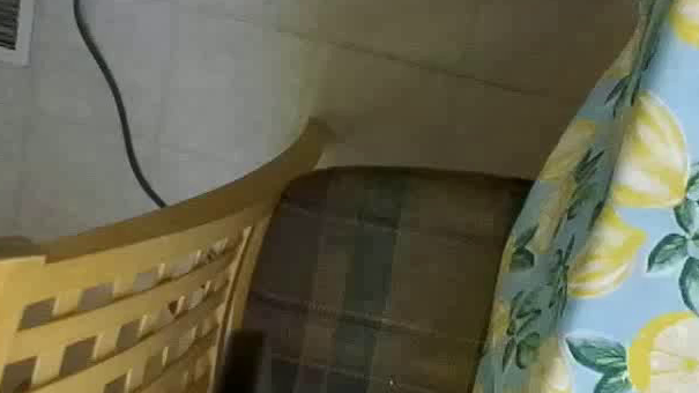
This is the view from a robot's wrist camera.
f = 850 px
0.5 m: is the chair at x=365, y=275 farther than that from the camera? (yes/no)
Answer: yes
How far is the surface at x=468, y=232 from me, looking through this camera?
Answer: 0.90 m
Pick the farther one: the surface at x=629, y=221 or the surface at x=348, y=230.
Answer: the surface at x=348, y=230
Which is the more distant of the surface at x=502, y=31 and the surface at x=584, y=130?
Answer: the surface at x=502, y=31
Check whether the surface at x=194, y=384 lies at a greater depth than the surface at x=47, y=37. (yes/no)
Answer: no
